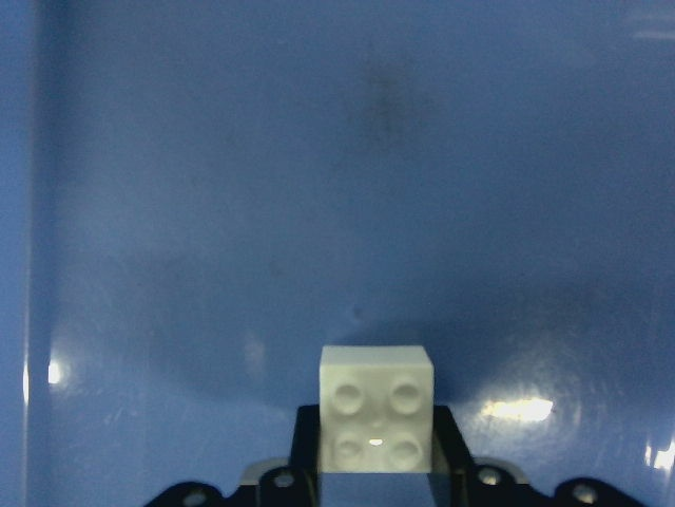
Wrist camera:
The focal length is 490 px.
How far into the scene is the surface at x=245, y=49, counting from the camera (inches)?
5.8 inches.
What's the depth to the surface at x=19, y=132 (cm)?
14.6 centimeters.
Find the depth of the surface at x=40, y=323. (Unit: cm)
15.7 centimeters.
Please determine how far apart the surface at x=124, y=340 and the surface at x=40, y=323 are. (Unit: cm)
2.7 centimeters.
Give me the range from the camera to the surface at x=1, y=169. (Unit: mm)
143 millimeters.
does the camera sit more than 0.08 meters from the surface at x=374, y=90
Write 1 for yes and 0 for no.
1
